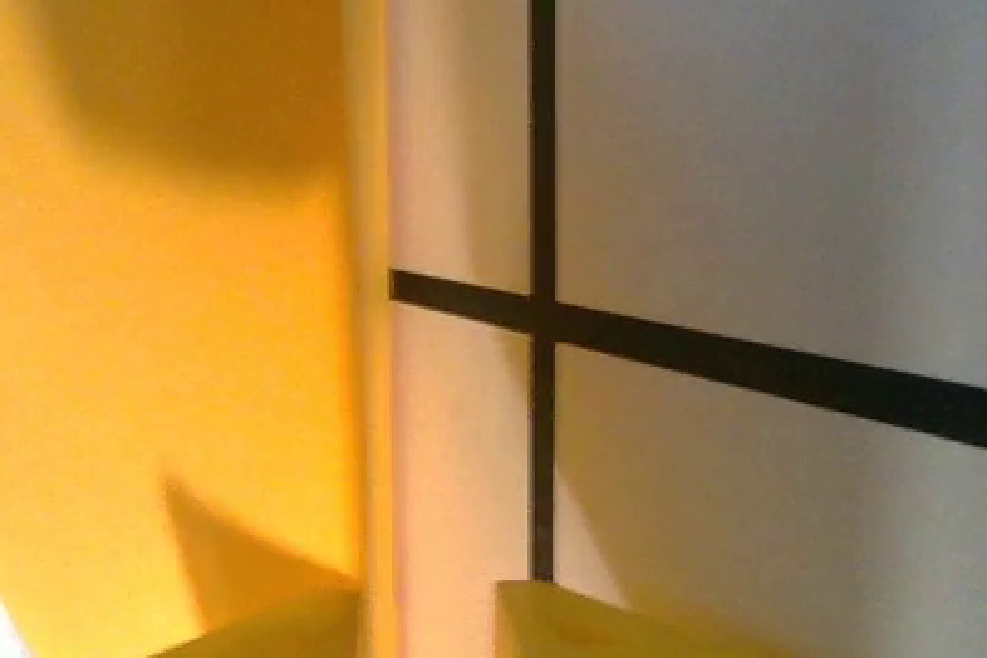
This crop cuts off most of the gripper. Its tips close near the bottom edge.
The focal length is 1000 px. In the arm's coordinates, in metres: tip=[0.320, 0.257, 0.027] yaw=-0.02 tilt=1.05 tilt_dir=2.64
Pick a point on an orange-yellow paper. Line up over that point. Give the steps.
Orange-yellow paper: at (74, 247)
Spot straight below the gripper: (557, 600)
Offset right in the image ≈ -0.043 m
Offset up in the image ≈ 0.037 m
Image right, in the arm's axes = (cos(yaw), sin(yaw)) = (cos(-0.02), sin(-0.02)) = (1.000, -0.020)
Image up, in the arm's axes = (-sin(yaw), cos(yaw)) = (0.020, 1.000)
Move = offset right × image right + offset up × image up = -0.043 × (1.000, -0.020) + 0.037 × (0.020, 1.000) = (-0.042, 0.038) m
New position = tip + move = (0.320, 0.257) + (-0.042, 0.038) = (0.278, 0.295) m
Length of the move = √((-0.042)² + 0.038²) = 0.057 m
Lined up already (within 0.02 m)? 0.057 ≥ 0.02, so no
